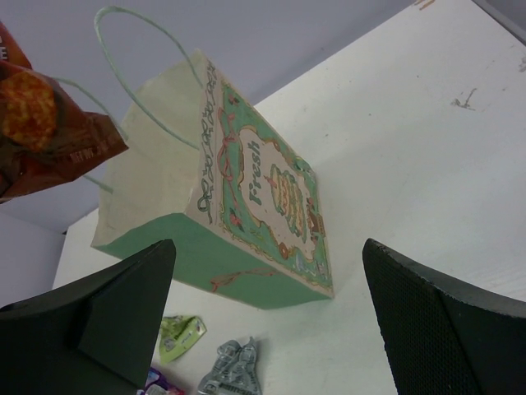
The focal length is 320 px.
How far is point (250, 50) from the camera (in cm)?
62.9
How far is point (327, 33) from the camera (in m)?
0.624
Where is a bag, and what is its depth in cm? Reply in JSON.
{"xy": [207, 178], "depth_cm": 24.9}
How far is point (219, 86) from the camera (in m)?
0.336
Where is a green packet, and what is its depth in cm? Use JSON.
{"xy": [182, 331], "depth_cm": 52.2}
